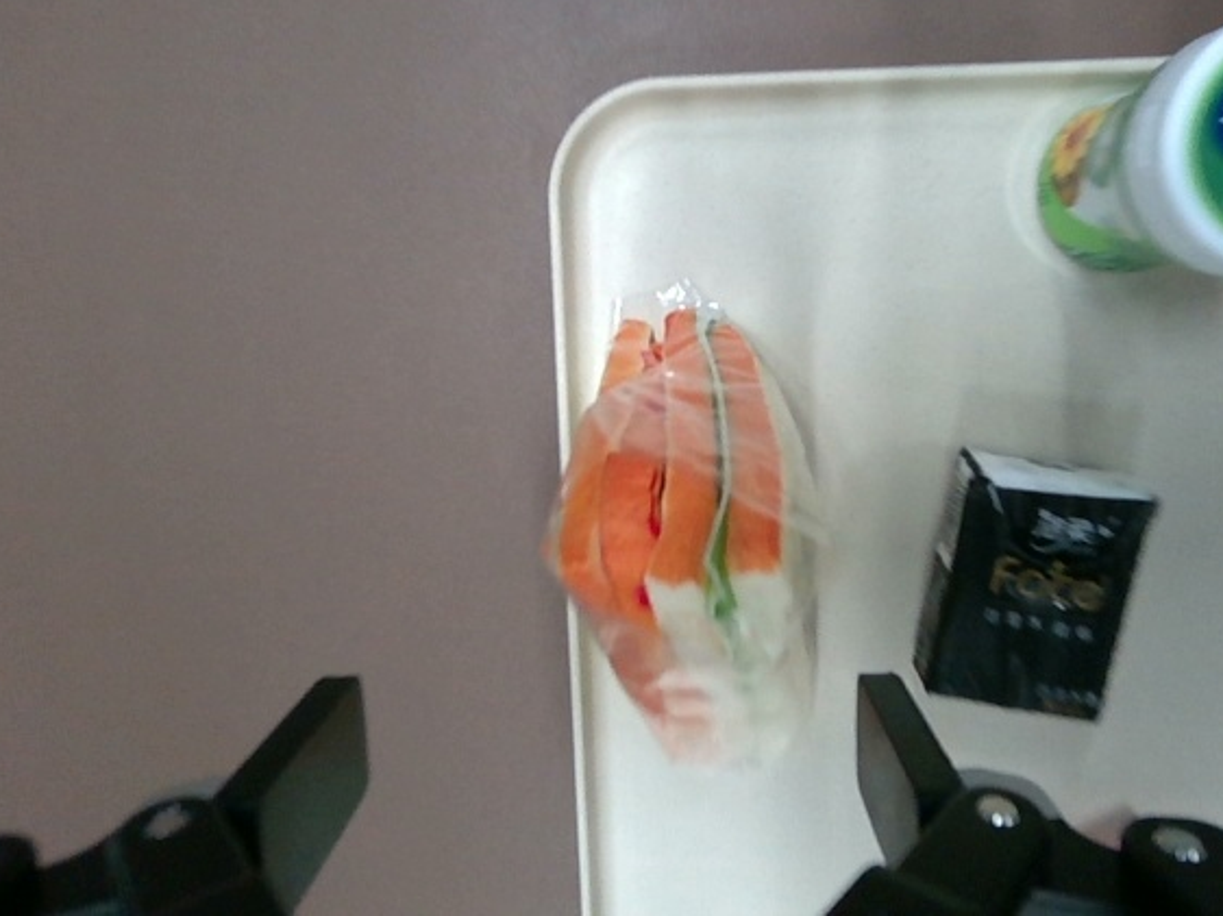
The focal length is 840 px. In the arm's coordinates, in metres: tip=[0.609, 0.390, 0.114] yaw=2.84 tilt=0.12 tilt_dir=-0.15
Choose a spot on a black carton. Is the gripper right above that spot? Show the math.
Black carton: at (1032, 582)
Where the gripper would land: (641, 623)
Gap right in the picture ≈ 0.103 m
Gap up in the picture ≈ -0.015 m (as if seen from straight overhead; perspective puts the point's pixel above the landing spot)
Picture right, in the arm's axes = (cos(yaw), sin(yaw)) = (cos(2.84), sin(2.84)) = (-0.955, 0.297)
Picture up, in the arm's axes = (-sin(yaw), cos(yaw)) = (-0.297, -0.955)
Move = gap right × picture right + gap up × picture up = 0.103 × (-0.955, 0.297) + (-0.015) × (-0.297, -0.955) = (-0.094, 0.045) m
New position = tip + move = (0.609, 0.390) + (-0.094, 0.045) = (0.515, 0.435) m
Length of the move = √((-0.094)² + 0.045²) = 0.104 m
Lined up (within 0.02 m)? 0.104 ≥ 0.02, so no
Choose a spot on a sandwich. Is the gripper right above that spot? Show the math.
Sandwich: at (688, 536)
Where the gripper would land: (641, 623)
Gap right in the picture ≈ 0.011 m
Gap up in the picture ≈ 0.020 m
Picture right, in the arm's axes = (cos(yaw), sin(yaw)) = (cos(2.84), sin(2.84)) = (-0.955, 0.297)
Picture up, in the arm's axes = (-sin(yaw), cos(yaw)) = (-0.297, -0.955)
Move = gap right × picture right + gap up × picture up = 0.011 × (-0.955, 0.297) + 0.020 × (-0.297, -0.955) = (-0.016, -0.016) m
New position = tip + move = (0.609, 0.390) + (-0.016, -0.016) = (0.593, 0.374) m
Length of the move = √((-0.016)² + (-0.016)²) = 0.023 m
Lined up (within 0.02 m)? 0.023 ≥ 0.02, so no
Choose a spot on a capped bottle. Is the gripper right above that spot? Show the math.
Capped bottle: at (1206, 166)
Where the gripper would land: (641, 623)
Gap right in the picture ≈ 0.116 m
Gap up in the picture ≈ 0.094 m
Picture right, in the arm's axes = (cos(yaw), sin(yaw)) = (cos(2.84), sin(2.84)) = (-0.955, 0.297)
Picture up, in the arm's axes = (-sin(yaw), cos(yaw)) = (-0.297, -0.955)
Move = gap right × picture right + gap up × picture up = 0.116 × (-0.955, 0.297) + 0.094 × (-0.297, -0.955) = (-0.139, -0.055) m
New position = tip + move = (0.609, 0.390) + (-0.139, -0.055) = (0.470, 0.335) m
Length of the move = √((-0.139)² + (-0.055)²) = 0.149 m
Lined up (within 0.02 m)? 0.149 ≥ 0.02, so no
